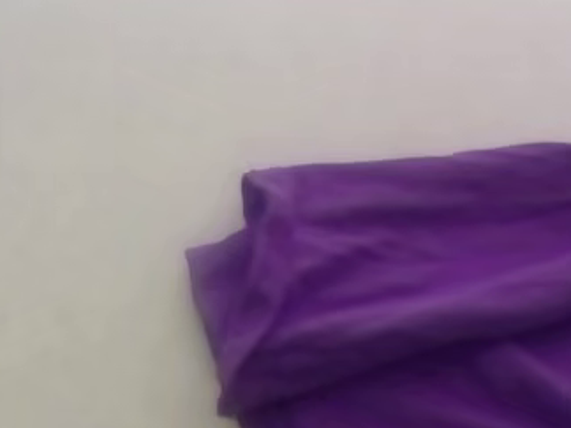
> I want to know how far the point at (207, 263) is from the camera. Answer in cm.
Estimated at 29.0 centimetres.
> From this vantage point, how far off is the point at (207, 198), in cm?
Estimated at 31.9 centimetres.
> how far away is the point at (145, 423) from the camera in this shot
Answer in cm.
Close to 26.1 centimetres.
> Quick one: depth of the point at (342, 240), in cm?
That's 29.2 centimetres.
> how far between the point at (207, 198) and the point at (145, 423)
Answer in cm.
That's roughly 11.8 centimetres.
